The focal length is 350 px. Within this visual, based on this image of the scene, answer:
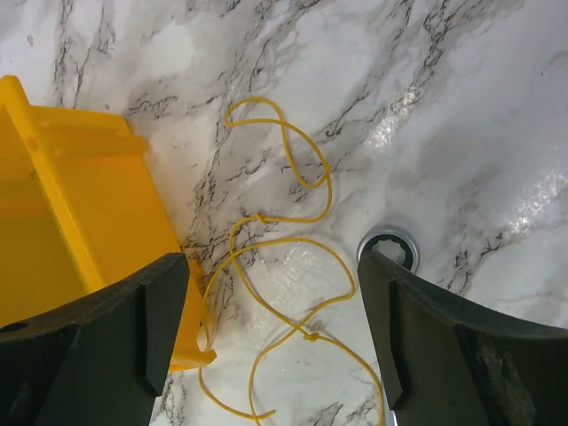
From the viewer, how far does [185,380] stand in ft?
0.845

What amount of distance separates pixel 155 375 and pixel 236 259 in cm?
11.8

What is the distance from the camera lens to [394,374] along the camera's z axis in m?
0.104

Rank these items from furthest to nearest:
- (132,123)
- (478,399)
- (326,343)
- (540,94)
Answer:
(132,123)
(326,343)
(540,94)
(478,399)

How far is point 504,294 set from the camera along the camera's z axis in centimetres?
17.6

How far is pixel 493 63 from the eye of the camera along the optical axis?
0.162 metres

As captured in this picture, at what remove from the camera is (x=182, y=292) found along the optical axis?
0.459 ft

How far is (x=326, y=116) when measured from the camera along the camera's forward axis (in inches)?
7.56

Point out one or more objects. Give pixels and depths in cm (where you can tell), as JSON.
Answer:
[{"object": "ratchet wrench", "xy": [390, 241], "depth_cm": 18.7}, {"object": "loose yellow cable", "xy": [257, 216]}]

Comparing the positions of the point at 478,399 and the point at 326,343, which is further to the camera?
the point at 326,343

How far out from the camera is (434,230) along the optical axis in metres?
0.183

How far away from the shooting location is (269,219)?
0.213 m

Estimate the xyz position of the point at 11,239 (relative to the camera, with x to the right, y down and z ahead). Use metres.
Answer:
(-0.189, 0.017, 0.237)

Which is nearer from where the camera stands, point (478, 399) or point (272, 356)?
point (478, 399)

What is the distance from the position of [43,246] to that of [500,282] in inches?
11.79

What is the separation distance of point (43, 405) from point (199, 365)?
15.5 centimetres

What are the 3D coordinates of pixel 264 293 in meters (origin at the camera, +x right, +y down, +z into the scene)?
(-0.014, 0.050, 0.223)

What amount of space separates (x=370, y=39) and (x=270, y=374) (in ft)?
0.692
